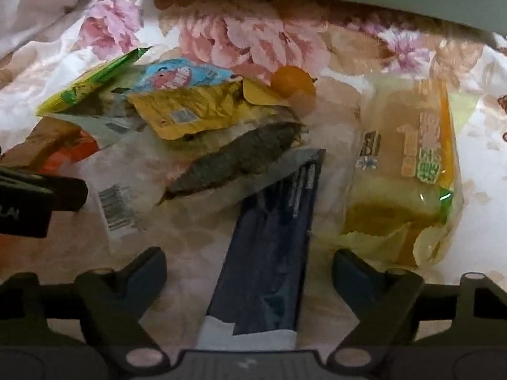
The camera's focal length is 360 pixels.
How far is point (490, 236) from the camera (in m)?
0.163
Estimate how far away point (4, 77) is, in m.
0.325
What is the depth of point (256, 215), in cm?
16.7
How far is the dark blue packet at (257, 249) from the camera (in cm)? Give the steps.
Actual span ≈ 3.5 cm
Endpoints: (229, 245), (308, 257)
Apparent span = √((308 - 229)² + (257 - 245)²) = 80 px
Distance from the camera = focal length × actual span / apparent span = 360 × 3.5 / 80 = 15.8 cm
